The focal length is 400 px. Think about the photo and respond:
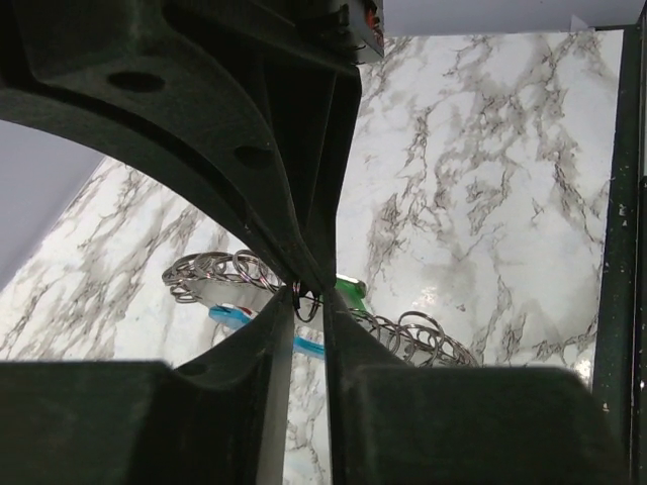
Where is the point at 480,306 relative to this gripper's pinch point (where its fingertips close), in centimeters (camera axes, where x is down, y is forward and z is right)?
(3.6, 21.3, 14.8)

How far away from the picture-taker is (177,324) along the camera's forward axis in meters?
0.44

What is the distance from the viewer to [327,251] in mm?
146

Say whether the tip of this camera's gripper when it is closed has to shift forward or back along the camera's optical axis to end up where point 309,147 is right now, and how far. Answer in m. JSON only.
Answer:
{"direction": "back", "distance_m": 0.030}

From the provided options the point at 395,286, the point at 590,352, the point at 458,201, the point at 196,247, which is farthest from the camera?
the point at 196,247

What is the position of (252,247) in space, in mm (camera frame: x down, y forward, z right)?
(0, 127, -24)

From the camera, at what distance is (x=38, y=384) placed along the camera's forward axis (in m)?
0.03

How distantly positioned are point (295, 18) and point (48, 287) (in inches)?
23.17

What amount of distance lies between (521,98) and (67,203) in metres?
0.67

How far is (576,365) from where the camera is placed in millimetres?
317

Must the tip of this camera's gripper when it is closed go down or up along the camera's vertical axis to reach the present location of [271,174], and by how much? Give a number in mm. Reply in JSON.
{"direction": "up", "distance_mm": 36}

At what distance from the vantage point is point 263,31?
0.07 metres

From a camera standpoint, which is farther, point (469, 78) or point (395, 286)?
point (469, 78)

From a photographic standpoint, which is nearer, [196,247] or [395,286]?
[395,286]

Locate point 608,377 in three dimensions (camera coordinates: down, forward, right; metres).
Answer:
(0.103, 0.310, 0.223)

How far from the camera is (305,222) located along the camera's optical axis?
125 mm

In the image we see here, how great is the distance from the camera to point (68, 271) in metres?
0.54

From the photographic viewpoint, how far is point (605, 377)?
0.31 metres

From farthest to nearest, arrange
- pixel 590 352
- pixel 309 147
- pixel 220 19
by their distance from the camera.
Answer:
pixel 590 352
pixel 309 147
pixel 220 19

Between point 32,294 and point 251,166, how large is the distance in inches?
23.16

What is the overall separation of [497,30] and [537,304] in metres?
0.45

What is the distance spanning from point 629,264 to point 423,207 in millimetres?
194

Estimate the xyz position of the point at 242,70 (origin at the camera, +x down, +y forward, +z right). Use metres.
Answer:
(-0.034, 0.076, -0.016)

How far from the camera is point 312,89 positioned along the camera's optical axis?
116 mm

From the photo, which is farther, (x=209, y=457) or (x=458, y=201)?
(x=458, y=201)

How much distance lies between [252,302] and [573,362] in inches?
11.12

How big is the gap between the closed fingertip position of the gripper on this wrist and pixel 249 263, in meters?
0.04
